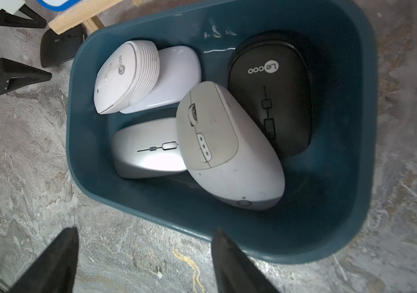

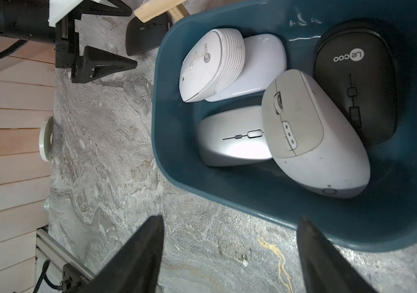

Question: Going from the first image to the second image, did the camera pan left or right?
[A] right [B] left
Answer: B

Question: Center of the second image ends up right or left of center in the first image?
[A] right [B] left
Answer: B

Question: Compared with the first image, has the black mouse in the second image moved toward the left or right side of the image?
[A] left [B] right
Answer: B

